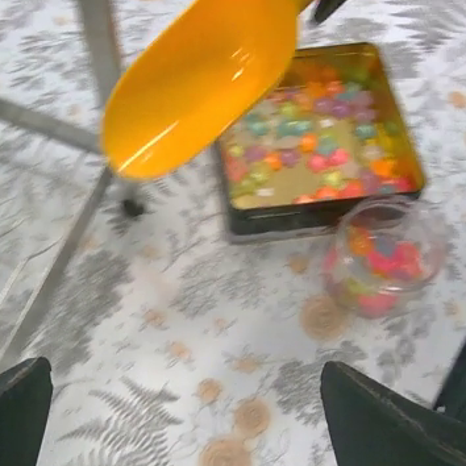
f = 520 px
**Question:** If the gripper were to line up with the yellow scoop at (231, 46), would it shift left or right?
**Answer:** right

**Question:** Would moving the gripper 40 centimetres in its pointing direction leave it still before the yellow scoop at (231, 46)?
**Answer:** nope

